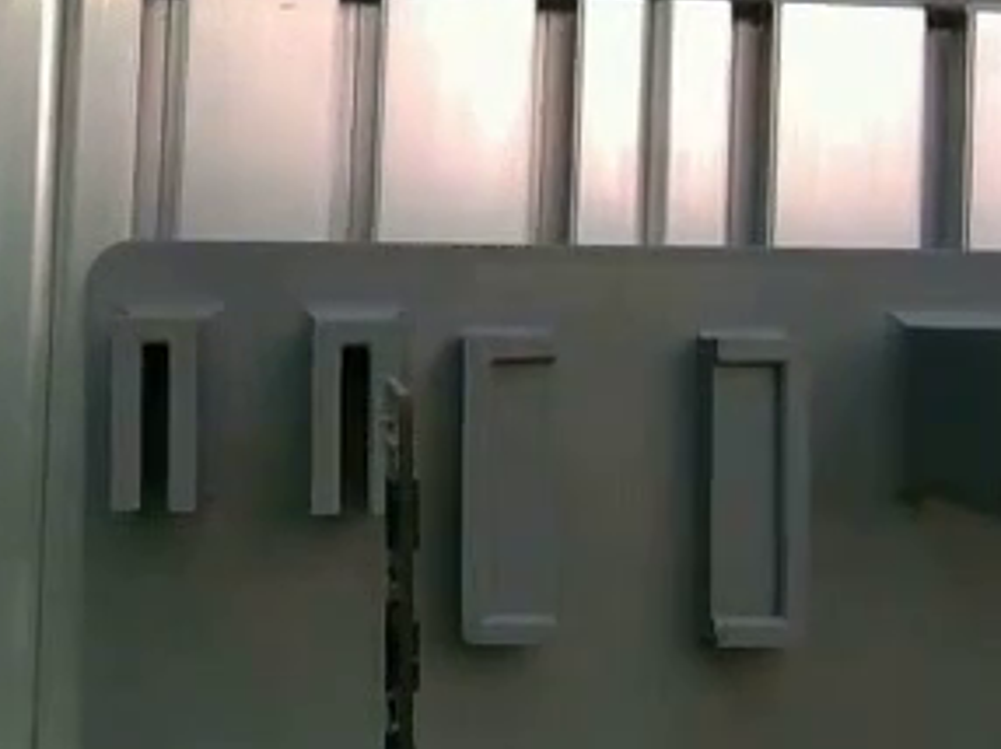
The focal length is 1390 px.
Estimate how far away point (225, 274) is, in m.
0.27
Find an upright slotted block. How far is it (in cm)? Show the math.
Pixel: (509, 488)
Edges: (509, 330), (509, 645)
Size in pixels = 645 - 330 = 315 px
Physical size ≈ 5.8 cm
Distance = focal length × physical size / size in pixels = 1390 × 5.8 / 315 = 25.6 cm
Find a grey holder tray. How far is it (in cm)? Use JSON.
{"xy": [239, 708], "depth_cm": 26.8}
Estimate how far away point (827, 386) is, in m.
0.27
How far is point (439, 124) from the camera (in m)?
0.28
